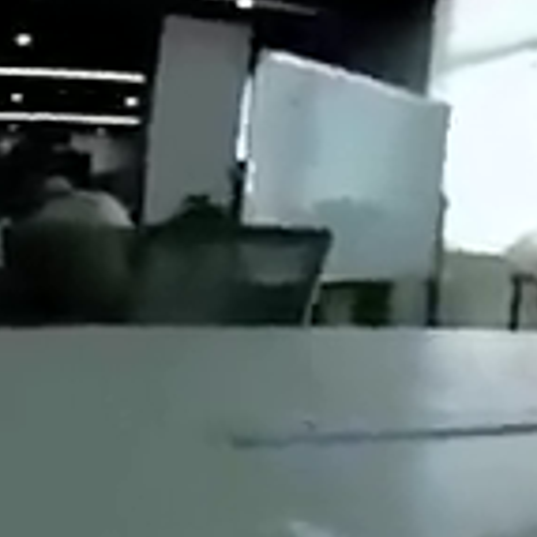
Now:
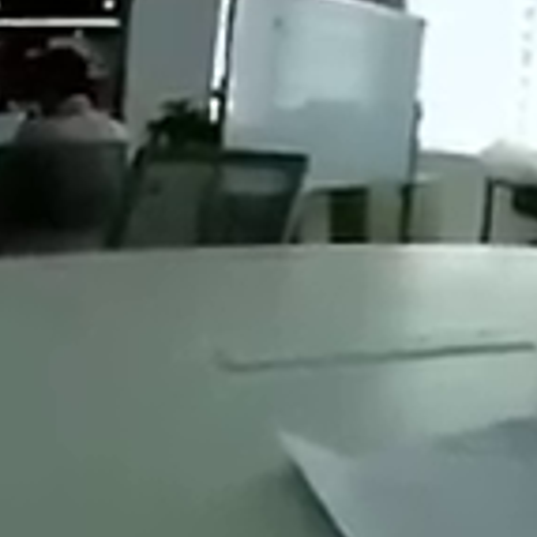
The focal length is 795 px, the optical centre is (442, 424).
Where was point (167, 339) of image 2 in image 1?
[159, 411]
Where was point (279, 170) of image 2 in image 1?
[299, 248]
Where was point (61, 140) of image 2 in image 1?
[73, 224]
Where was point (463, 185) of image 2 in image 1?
[489, 284]
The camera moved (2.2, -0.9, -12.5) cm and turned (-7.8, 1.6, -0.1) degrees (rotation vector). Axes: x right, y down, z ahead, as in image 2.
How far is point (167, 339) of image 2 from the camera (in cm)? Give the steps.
Same point in image 1: (159, 411)
Lens distortion: too large to triangulate
Depth by eye ≈ 64.6 cm
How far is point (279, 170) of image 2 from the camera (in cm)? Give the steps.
Same point in image 1: (299, 248)
Lens distortion: too large to triangulate
Depth by eye ≈ 132.2 cm
